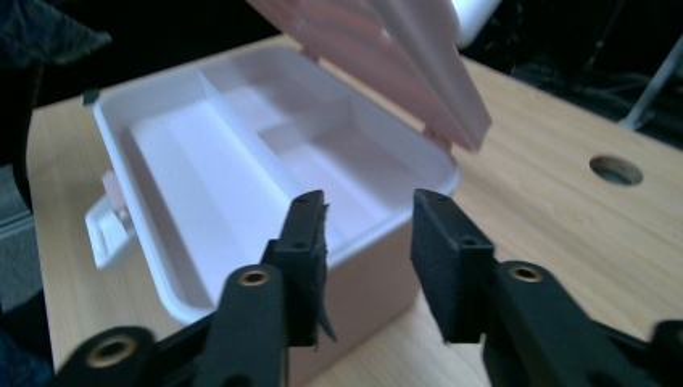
3D dist the white tray located at 242,152 to the surface at 144,289:
0.148 metres
Distance (the surface at 629,131, the surface at 625,118):
1.367 metres
proximity winner the white tray located at 242,152 vs the surface at 144,289:
The white tray located at 242,152
the surface at 530,252 z-depth:
0.300 metres
the surface at 418,250 camera depth:
0.095 metres
the surface at 629,131 range from camera:
0.415 metres
the surface at 593,308 z-depth:
0.263 metres
depth of the surface at 625,118:
1.458 metres
